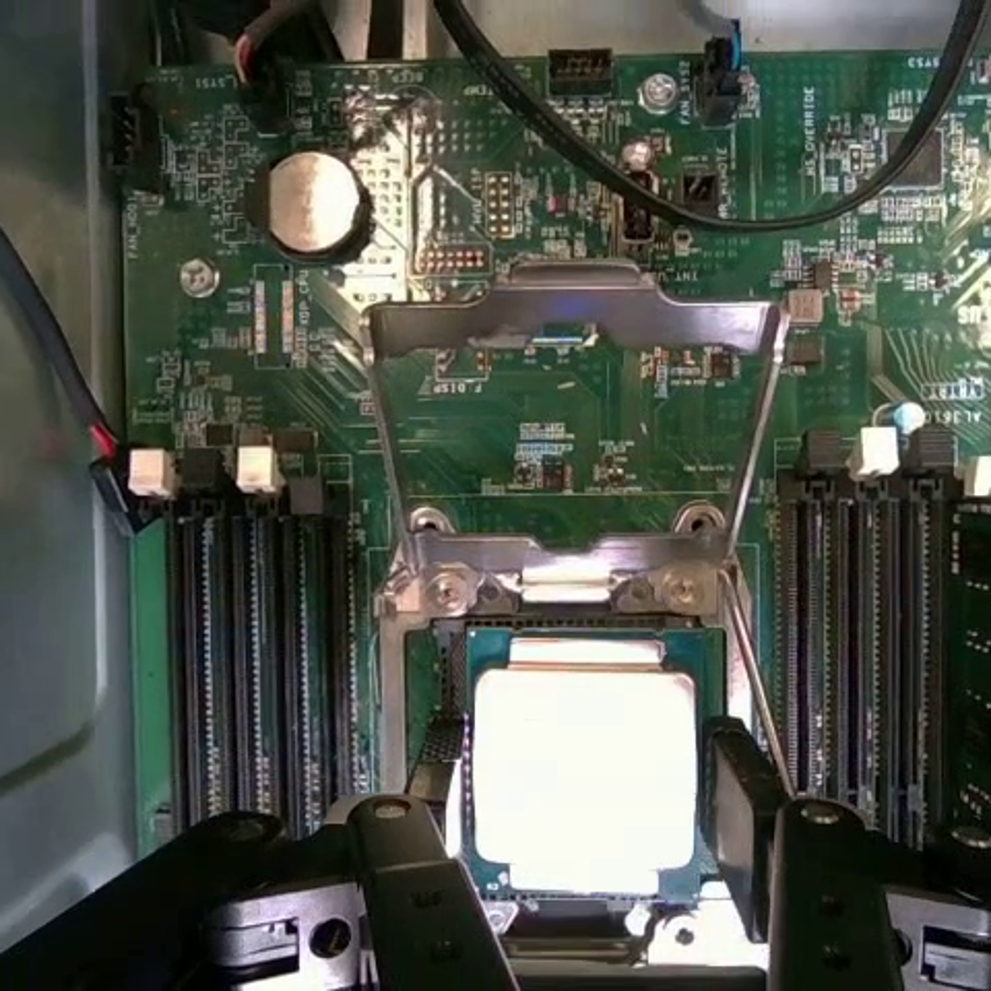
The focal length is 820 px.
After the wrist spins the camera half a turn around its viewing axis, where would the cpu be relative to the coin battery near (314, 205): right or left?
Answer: Left.
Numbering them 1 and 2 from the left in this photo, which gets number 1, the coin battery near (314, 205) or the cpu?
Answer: The coin battery.
